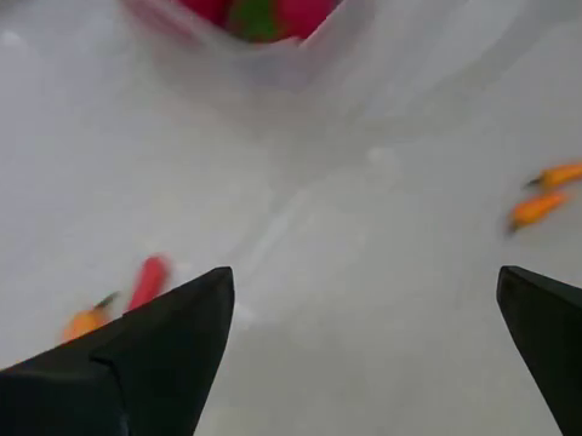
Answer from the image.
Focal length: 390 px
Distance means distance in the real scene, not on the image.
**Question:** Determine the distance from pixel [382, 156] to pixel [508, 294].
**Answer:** ~18.4 centimetres

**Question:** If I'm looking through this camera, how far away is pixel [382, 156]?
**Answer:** ~27.0 centimetres

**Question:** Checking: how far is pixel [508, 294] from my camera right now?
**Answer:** ~9.7 centimetres

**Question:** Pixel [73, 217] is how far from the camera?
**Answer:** ~24.5 centimetres

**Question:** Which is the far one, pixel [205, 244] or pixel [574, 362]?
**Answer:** pixel [205, 244]

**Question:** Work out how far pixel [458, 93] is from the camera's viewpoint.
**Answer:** ~29.1 centimetres

